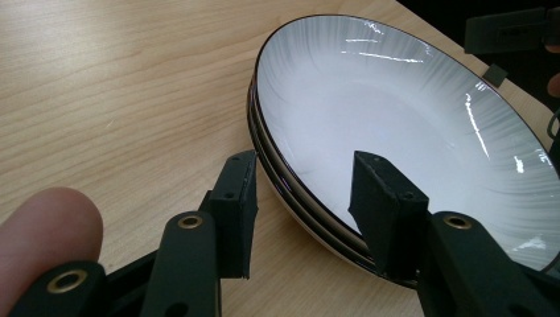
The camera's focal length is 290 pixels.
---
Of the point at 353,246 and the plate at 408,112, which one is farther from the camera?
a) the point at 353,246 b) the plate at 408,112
b

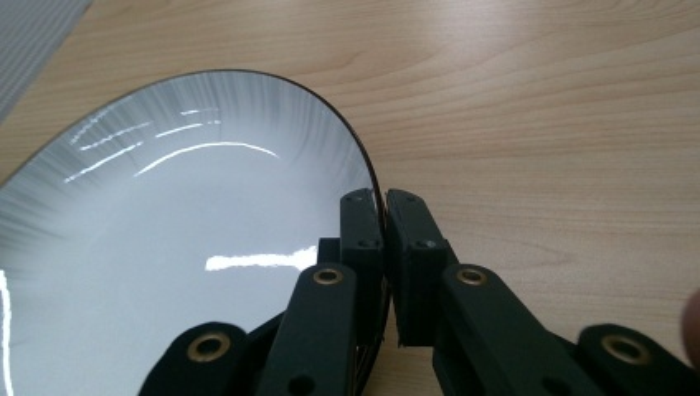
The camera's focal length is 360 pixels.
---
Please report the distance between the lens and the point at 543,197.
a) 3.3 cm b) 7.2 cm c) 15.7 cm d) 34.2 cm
c

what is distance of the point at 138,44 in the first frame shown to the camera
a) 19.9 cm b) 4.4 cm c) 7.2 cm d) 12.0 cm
a

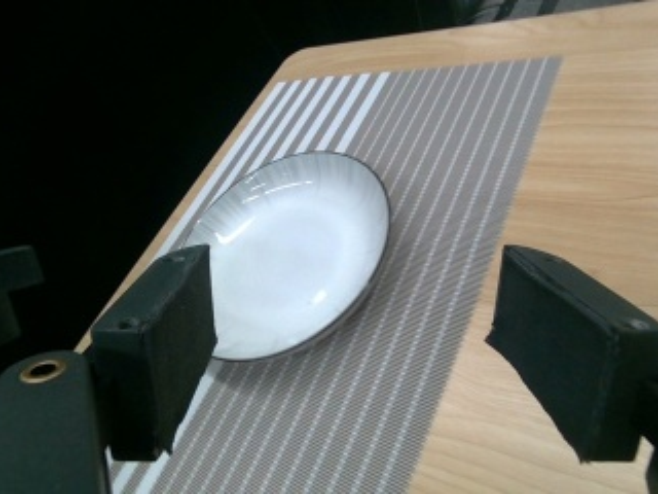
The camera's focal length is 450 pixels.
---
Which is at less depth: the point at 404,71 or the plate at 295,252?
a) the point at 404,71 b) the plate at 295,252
b

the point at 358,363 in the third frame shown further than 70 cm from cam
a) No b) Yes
a

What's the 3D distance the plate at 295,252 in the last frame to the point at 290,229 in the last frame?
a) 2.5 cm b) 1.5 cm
a

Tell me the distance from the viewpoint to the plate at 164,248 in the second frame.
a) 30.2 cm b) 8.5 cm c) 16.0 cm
c

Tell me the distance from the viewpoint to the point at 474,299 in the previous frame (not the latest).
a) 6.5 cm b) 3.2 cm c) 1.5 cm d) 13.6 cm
a

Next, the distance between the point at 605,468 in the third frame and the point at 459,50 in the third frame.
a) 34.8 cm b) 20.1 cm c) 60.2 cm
a

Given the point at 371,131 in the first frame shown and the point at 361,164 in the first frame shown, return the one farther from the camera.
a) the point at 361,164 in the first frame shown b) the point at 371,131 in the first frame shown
b

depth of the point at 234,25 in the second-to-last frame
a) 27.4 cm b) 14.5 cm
a

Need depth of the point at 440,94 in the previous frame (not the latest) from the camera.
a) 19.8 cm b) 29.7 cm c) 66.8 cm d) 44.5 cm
a

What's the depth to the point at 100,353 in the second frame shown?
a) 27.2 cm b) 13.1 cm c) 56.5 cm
b

